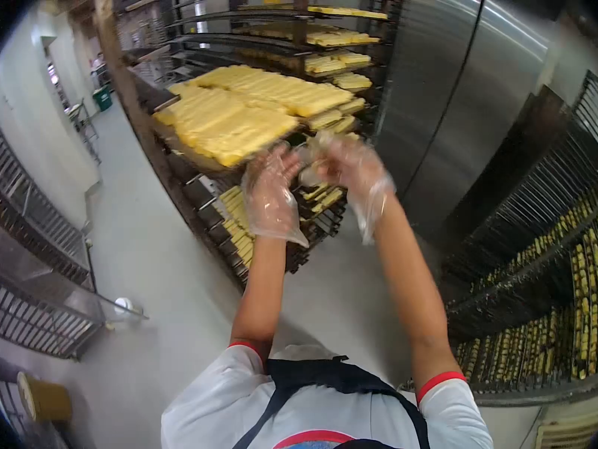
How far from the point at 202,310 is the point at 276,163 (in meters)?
1.651

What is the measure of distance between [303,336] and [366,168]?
170.2 centimetres

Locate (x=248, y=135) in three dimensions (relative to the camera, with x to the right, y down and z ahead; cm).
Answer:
(-7.3, -13.0, 31.4)

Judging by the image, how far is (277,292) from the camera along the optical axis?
0.393 metres

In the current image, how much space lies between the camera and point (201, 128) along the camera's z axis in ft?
1.101

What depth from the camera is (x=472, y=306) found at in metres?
0.956

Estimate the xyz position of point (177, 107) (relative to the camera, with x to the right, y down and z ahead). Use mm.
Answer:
(-260, -251, 396)

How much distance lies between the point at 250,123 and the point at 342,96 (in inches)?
7.88

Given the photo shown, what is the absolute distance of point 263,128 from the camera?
324mm

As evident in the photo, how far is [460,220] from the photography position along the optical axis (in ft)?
4.404

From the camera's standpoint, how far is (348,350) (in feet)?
5.406

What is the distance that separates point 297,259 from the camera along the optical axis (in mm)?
1342

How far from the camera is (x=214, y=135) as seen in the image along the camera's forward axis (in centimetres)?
31.8

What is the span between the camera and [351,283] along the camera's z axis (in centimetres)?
222.3

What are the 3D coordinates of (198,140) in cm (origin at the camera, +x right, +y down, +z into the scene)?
(-15.7, -13.2, 32.0)

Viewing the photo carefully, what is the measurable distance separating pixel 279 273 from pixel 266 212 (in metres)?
0.110
